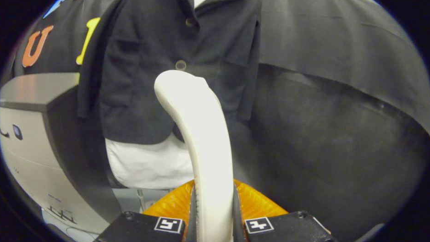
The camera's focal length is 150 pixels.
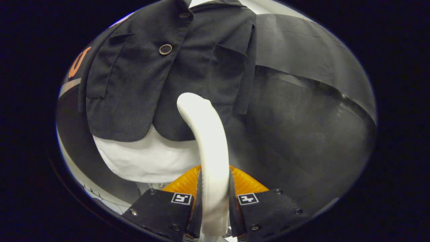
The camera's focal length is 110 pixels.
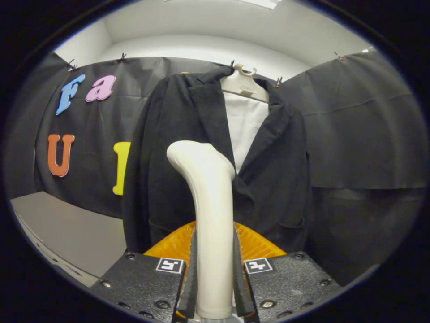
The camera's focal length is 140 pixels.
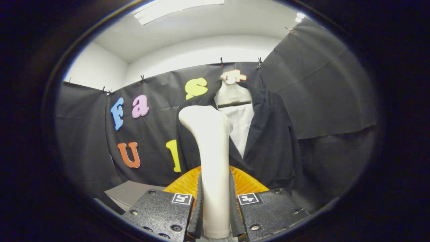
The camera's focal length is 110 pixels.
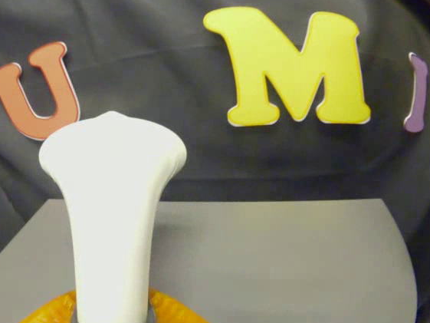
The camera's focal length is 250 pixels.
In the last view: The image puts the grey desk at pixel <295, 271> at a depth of 22.2 centimetres.
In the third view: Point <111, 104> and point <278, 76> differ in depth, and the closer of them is point <111, 104>.
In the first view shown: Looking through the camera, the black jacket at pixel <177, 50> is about 20.2 centimetres away.
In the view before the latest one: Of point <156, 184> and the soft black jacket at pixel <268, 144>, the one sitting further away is point <156, 184>.
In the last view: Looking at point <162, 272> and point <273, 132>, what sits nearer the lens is point <162, 272>.
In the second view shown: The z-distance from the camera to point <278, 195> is 5.5 centimetres.
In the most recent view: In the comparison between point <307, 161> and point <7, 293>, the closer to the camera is point <7, 293>.
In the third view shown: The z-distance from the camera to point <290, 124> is 29.1 centimetres.
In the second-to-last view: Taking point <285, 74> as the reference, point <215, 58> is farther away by 38.9 centimetres.
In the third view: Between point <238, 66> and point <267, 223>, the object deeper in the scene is point <238, 66>.
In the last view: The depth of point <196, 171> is 64.7 centimetres.
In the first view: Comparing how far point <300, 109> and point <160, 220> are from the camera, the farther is point <300, 109>.
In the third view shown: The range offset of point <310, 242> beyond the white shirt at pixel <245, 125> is 18.1 centimetres.
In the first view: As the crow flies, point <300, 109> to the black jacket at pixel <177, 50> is 37.8 centimetres.
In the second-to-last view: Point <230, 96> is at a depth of 38.4 centimetres.
